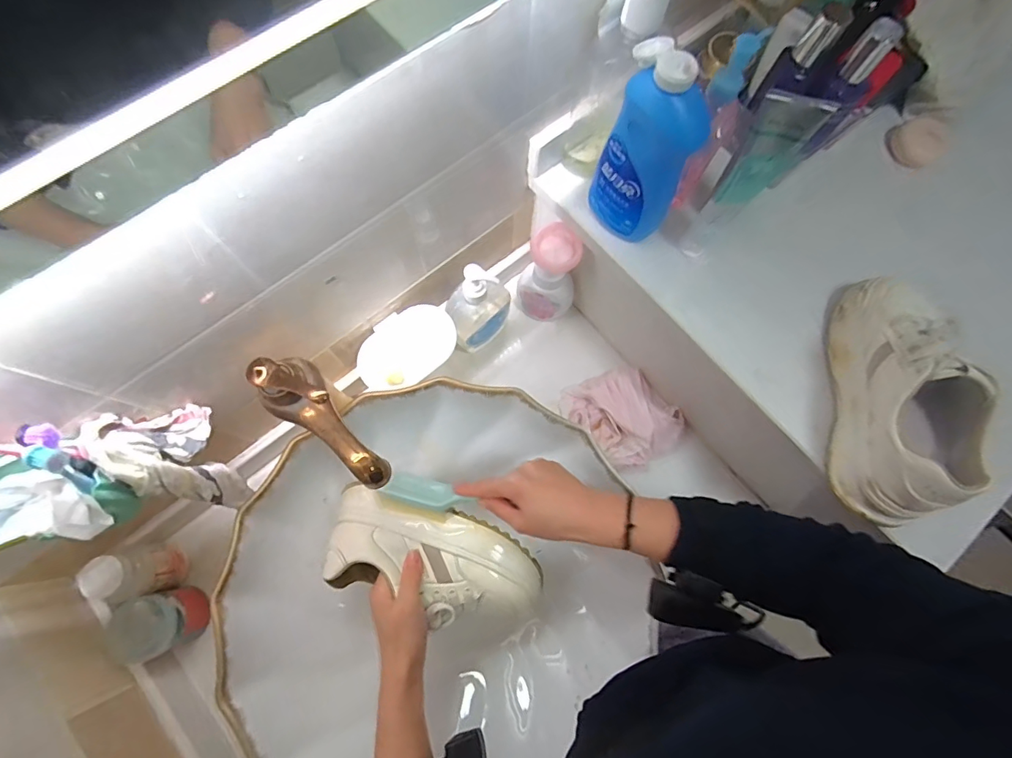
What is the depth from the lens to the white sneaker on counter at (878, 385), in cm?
44.1
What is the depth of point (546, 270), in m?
0.63
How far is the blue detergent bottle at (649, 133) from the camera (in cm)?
45.5
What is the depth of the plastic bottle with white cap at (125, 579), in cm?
58.1
